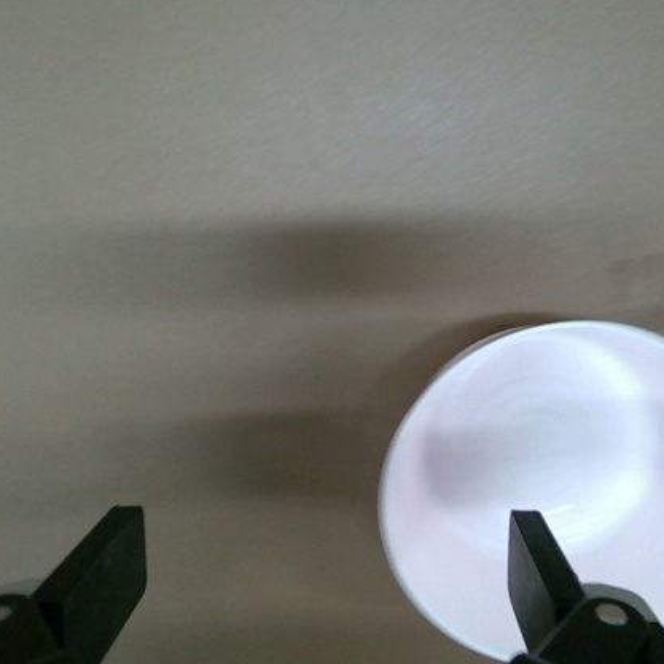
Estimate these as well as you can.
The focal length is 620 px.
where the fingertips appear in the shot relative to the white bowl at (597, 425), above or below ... below
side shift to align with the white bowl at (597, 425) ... right by 0.099 m
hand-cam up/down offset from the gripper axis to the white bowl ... up by 0.003 m
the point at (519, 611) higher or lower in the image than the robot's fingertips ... lower
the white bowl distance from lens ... 0.238 m
